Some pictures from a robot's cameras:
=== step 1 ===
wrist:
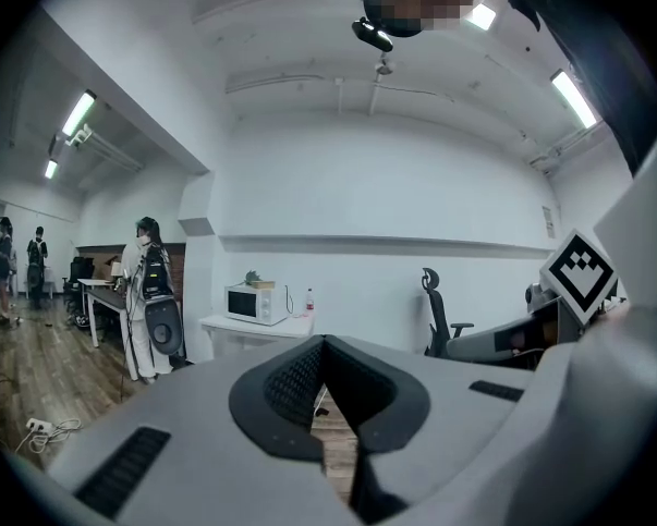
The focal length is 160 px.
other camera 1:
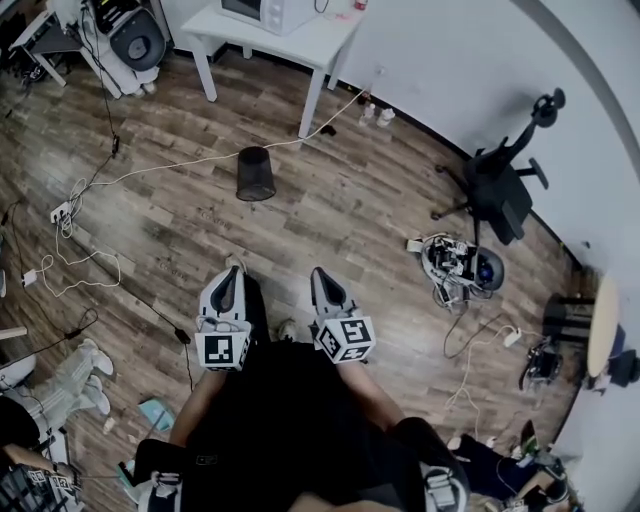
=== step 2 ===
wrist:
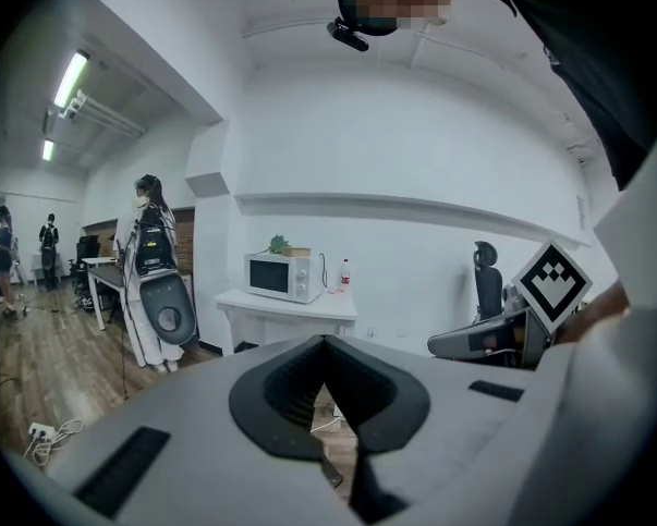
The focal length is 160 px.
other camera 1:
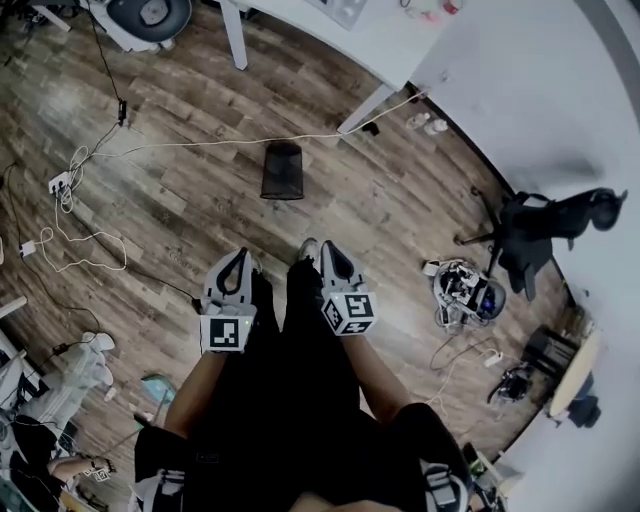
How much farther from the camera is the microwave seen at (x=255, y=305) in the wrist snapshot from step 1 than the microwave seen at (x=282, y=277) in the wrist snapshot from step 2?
0.19m.
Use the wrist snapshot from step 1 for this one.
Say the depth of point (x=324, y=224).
1.45m.
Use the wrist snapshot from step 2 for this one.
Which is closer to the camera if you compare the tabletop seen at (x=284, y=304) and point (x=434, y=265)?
The tabletop seen at (x=284, y=304).
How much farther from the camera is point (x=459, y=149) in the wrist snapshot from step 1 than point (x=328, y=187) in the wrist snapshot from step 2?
0.37m.
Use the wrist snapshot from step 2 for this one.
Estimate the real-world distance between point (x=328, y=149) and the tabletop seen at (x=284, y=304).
1.15m.
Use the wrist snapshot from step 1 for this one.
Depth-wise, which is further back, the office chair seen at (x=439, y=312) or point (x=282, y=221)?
Point (x=282, y=221).
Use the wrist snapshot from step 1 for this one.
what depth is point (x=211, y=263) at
1.43m.
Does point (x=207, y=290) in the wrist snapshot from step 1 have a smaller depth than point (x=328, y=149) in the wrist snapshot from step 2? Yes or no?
No.
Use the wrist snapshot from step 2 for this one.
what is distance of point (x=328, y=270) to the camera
1.34m.
